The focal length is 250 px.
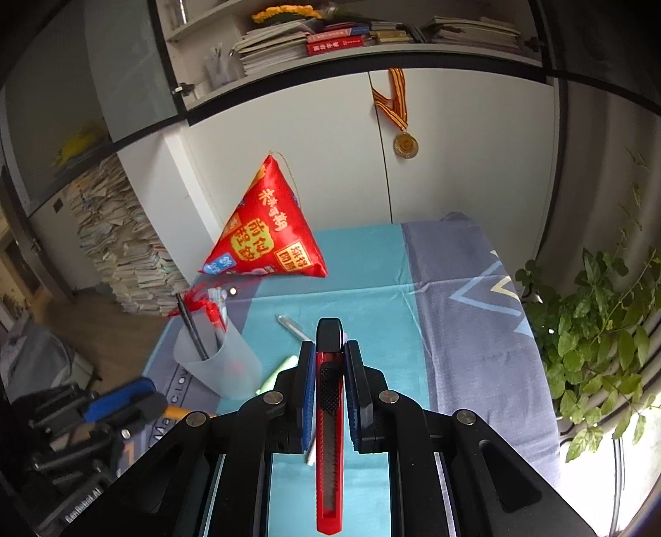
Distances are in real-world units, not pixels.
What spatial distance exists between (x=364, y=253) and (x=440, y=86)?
453mm

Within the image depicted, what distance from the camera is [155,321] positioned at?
124.5 cm

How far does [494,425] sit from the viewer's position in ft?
0.61

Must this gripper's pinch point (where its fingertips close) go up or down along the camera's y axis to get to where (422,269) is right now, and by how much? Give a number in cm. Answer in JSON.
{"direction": "up", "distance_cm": 5.6}

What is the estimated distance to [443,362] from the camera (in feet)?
0.85

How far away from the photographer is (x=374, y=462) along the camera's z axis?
19.7 cm

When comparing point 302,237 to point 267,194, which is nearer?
point 267,194

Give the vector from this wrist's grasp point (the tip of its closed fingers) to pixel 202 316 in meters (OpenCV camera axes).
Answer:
(-0.145, 0.002, 0.134)

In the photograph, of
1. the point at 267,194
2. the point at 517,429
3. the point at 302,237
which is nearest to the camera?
the point at 517,429

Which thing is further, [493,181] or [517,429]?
[493,181]

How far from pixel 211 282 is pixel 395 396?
1.547ft

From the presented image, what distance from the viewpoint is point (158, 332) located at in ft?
3.86

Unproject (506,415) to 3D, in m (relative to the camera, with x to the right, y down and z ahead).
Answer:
(0.185, 0.138, 0.190)

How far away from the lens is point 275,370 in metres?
0.30

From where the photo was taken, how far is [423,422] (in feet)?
0.22

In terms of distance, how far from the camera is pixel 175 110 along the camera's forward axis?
496mm

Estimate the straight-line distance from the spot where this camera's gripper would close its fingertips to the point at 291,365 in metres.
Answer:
0.18

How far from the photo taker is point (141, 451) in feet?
0.73

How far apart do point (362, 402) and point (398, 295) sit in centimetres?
28.3

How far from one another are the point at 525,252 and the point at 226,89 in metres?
1.05

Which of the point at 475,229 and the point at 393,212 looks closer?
the point at 475,229

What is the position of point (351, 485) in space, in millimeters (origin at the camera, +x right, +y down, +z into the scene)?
(22, 192, 184)

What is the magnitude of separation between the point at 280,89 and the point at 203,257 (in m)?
0.59

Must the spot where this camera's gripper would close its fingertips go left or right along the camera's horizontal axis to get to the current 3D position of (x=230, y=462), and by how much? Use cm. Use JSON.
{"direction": "left", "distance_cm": 2.6}

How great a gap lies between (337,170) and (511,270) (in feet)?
2.28

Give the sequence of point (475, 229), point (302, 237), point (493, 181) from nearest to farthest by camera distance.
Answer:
1. point (302, 237)
2. point (475, 229)
3. point (493, 181)

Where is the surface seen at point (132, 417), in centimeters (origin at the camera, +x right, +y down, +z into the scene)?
(-11.3, 7.8, 9.9)
